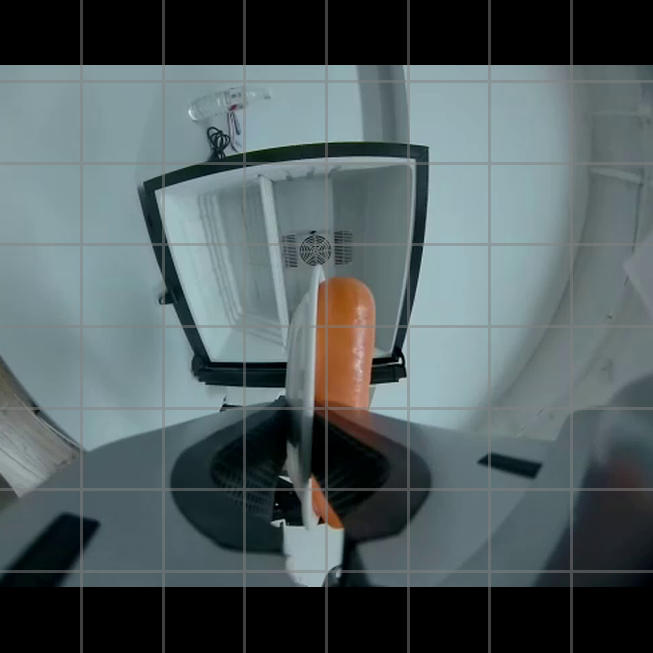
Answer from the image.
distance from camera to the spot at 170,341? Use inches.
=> About 13.2in
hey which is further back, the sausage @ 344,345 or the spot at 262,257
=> The spot at 262,257
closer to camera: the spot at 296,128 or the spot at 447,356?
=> The spot at 296,128
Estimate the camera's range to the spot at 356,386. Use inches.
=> About 5.0in
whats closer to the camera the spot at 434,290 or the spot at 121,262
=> The spot at 121,262
